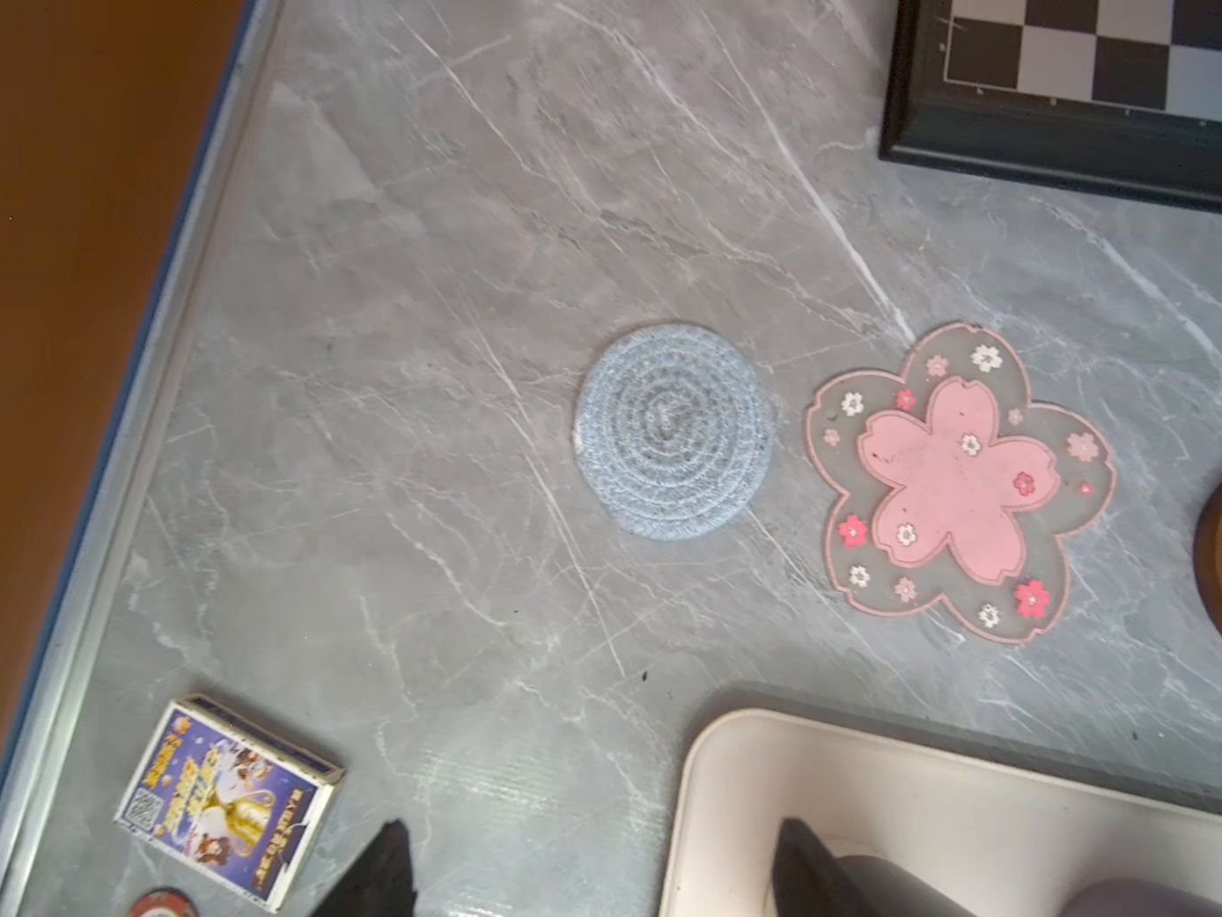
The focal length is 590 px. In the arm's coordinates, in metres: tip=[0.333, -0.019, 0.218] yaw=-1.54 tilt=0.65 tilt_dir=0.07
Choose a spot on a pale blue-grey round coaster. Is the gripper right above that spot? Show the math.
Pale blue-grey round coaster: pixel (677, 412)
Going straight down, the gripper lands at: (601, 707)
Error right in the picture ≈ 0.041 m
Error up in the picture ≈ 0.141 m
Picture right, in the arm's axes = (cos(yaw), sin(yaw)) = (cos(-1.54), sin(-1.54)) = (0.031, -1.000)
Picture up, in the arm's axes = (-sin(yaw), cos(yaw)) = (1.000, 0.031)
Move = error right × picture right + error up × picture up = 0.041 × (0.031, -1.000) + 0.141 × (1.000, 0.031) = (0.142, -0.037) m
New position = tip + move = (0.333, -0.019) + (0.142, -0.037) = (0.475, -0.056) m
Distance to move = √(0.142² + (-0.037)²) = 0.147 m
Lined up (within 0.02 m)? 0.147 ≥ 0.02, so no
